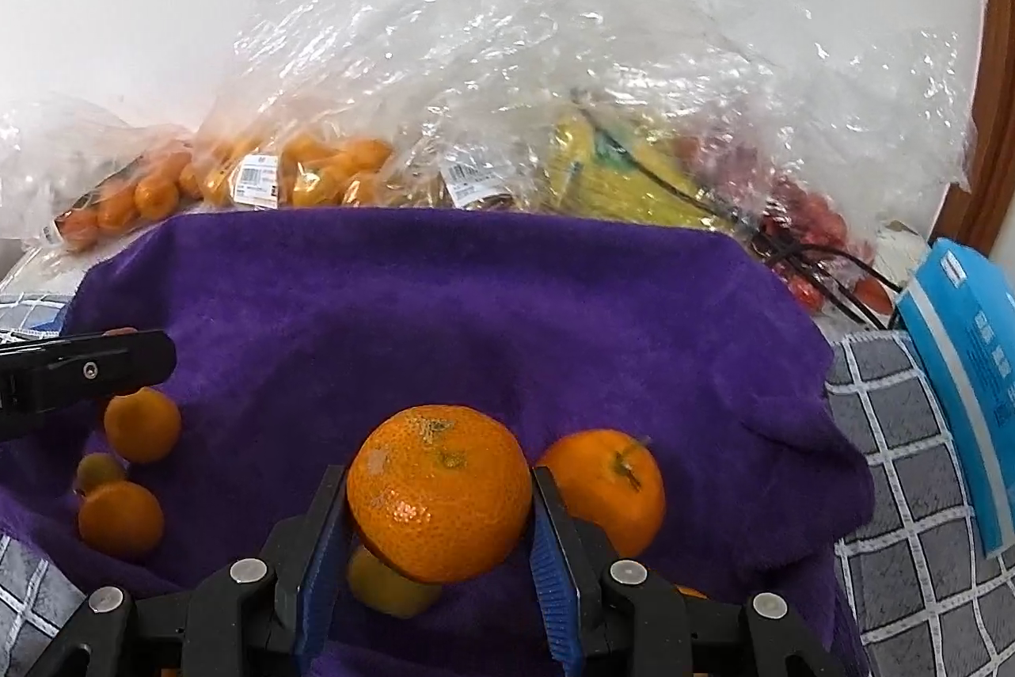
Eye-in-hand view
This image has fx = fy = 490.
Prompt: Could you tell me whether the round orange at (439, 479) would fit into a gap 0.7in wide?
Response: no

